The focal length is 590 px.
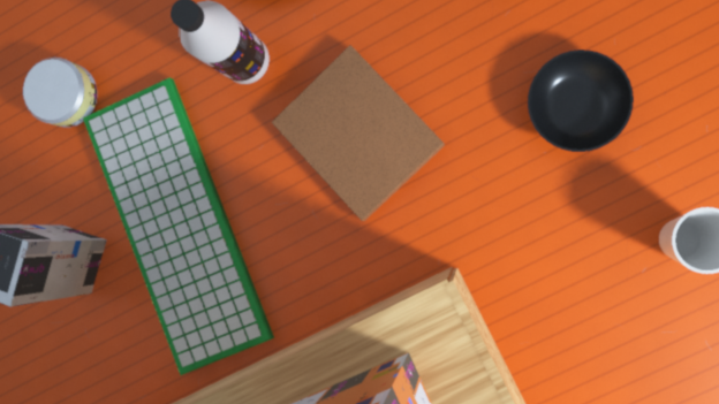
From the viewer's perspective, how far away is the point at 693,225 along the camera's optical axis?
0.653 meters

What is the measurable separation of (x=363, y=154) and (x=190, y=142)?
0.737 feet

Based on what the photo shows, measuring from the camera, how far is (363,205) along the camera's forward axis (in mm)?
708

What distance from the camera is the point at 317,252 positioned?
2.418 feet

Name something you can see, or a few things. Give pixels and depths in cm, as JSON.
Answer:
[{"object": "keyboard", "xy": [178, 227], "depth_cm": 75.5}, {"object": "box", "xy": [357, 134], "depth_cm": 71.3}, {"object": "bottle", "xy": [220, 40], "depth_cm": 64.3}, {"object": "cup", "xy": [702, 239], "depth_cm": 64.8}]

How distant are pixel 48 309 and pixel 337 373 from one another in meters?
0.475

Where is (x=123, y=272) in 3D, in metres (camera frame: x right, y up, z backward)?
(-0.308, -0.093, -0.784)

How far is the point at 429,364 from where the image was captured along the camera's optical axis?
519mm

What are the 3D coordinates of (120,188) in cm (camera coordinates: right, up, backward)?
(-30.5, 1.7, -77.1)

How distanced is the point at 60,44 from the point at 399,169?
49.1 centimetres

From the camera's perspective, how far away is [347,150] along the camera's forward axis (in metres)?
0.714

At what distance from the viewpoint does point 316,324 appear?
0.733 metres

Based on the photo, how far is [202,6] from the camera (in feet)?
2.073

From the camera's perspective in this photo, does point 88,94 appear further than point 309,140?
Yes

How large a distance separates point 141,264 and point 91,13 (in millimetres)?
341

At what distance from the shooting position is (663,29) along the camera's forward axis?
0.674m
